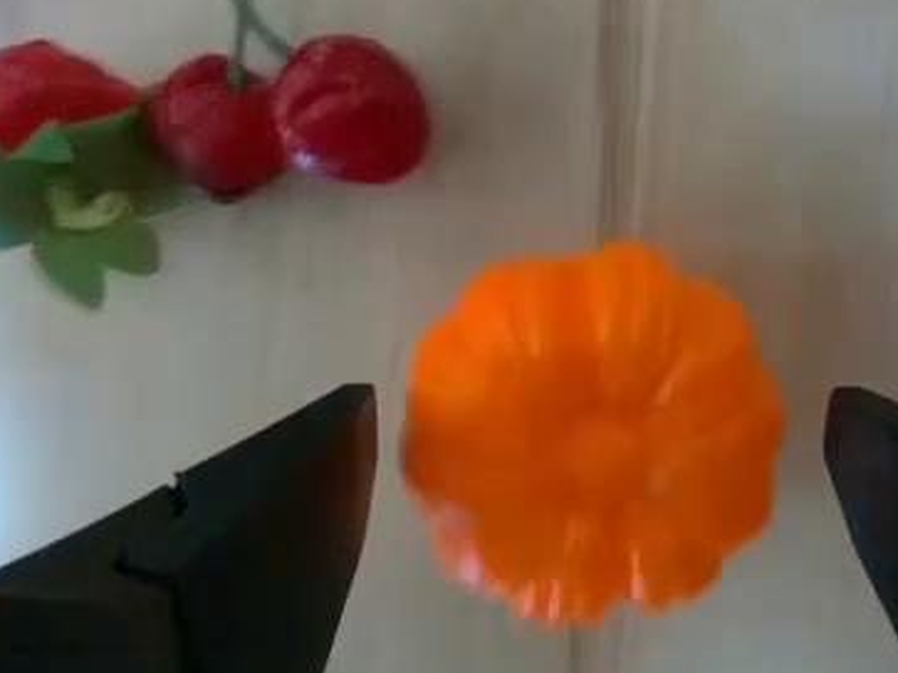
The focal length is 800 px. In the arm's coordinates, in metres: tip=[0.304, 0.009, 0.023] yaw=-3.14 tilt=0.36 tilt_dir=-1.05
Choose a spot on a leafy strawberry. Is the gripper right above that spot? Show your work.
Leafy strawberry: pixel (25, 100)
Spot straight below the gripper: (605, 419)
Offset right in the image ≈ -0.083 m
Offset up in the image ≈ 0.045 m
Image right, in the arm's axes = (cos(yaw), sin(yaw)) = (cos(-3.14), sin(-3.14)) = (-1.000, -0.002)
Image up, in the arm's axes = (-sin(yaw), cos(yaw)) = (0.002, -1.000)
Move = offset right × image right + offset up × image up = -0.083 × (-1.000, -0.002) + 0.045 × (0.002, -1.000) = (0.083, -0.045) m
Target = tip + move = (0.304, 0.009) + (0.083, -0.045) = (0.387, -0.036) m
Distance to move = √(0.083² + (-0.045)²) = 0.094 m
Lined up (within 0.02 m)? 0.094 ≥ 0.02, so no
